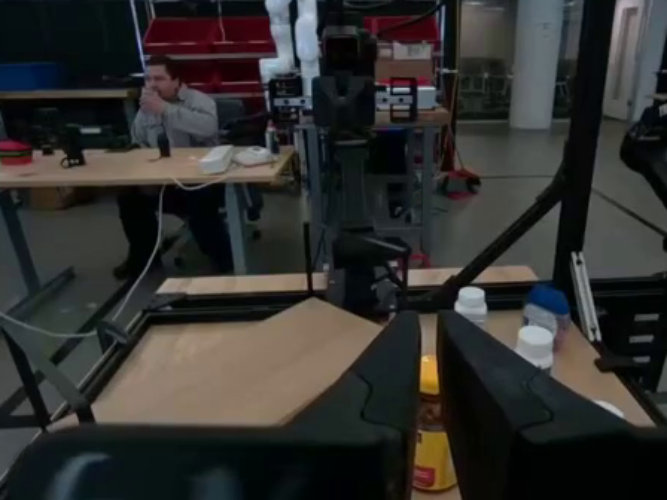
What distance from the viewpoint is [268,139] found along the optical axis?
2.621m

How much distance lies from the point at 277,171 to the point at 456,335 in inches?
87.41

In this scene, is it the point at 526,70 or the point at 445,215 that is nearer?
the point at 445,215

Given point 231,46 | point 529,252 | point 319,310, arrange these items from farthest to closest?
point 231,46 > point 529,252 > point 319,310

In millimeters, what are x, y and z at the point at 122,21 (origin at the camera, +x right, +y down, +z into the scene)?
(-1784, -1956, 4355)

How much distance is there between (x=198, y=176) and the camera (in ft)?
7.320

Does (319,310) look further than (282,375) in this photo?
Yes

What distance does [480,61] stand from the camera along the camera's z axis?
5.545 metres

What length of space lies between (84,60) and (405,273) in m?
4.588

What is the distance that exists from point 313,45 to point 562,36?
434.9 centimetres

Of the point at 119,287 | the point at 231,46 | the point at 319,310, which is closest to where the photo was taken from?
the point at 319,310

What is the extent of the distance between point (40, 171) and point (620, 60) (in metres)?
5.820

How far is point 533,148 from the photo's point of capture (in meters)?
5.589

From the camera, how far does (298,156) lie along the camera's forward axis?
291.6cm

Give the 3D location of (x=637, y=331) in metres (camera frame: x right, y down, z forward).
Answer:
(0.564, 0.151, 0.829)

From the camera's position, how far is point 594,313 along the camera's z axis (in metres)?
0.751

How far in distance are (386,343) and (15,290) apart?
337.4 centimetres

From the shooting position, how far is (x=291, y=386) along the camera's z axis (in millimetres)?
611

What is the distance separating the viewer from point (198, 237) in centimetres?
282.6

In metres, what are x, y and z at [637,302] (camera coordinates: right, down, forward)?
(0.557, 0.097, 0.819)

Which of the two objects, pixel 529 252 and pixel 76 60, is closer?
pixel 529 252

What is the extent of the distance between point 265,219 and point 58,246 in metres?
1.450

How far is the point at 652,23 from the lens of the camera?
490.1 cm
